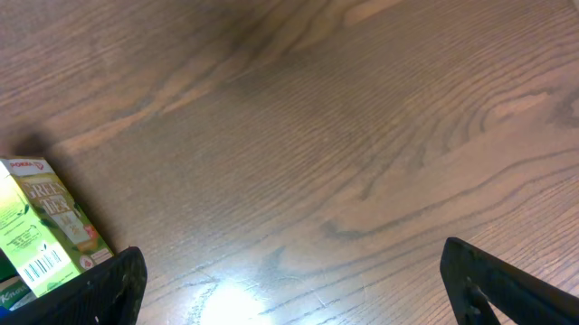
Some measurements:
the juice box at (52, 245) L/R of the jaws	Left.
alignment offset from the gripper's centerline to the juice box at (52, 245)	Left: 190 mm and down: 89 mm.
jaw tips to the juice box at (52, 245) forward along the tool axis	113 mm.
